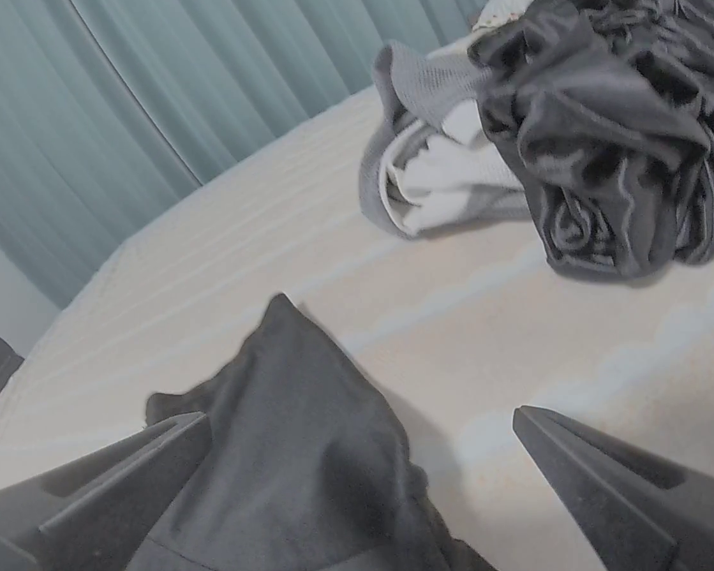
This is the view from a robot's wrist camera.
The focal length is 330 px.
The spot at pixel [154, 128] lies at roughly 120.5 cm from the camera.
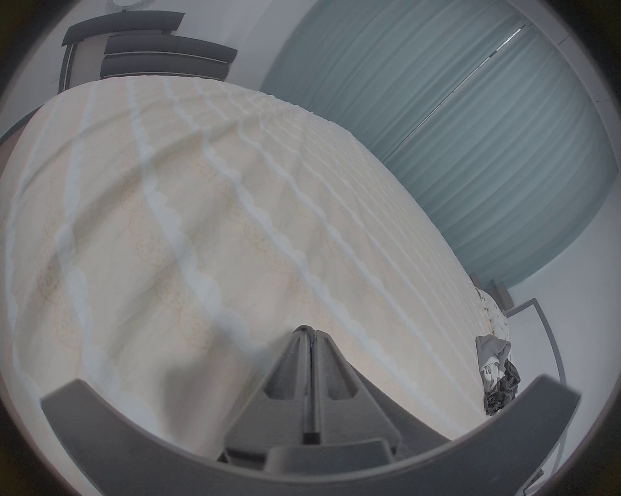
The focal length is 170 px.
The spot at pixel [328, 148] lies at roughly 42.7 cm from the camera.
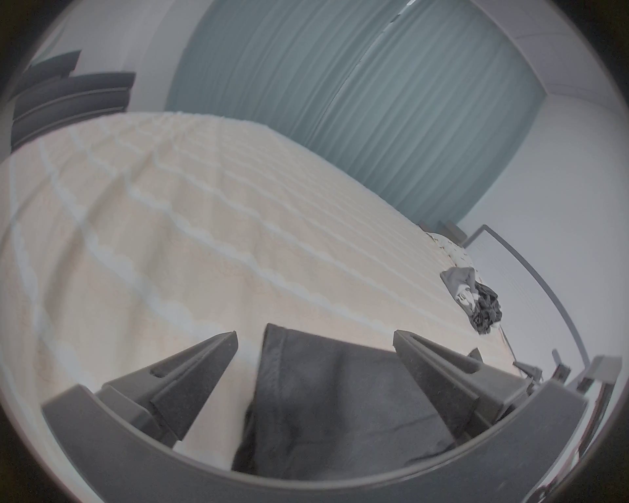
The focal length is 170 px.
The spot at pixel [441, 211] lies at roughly 147.2 cm from the camera.
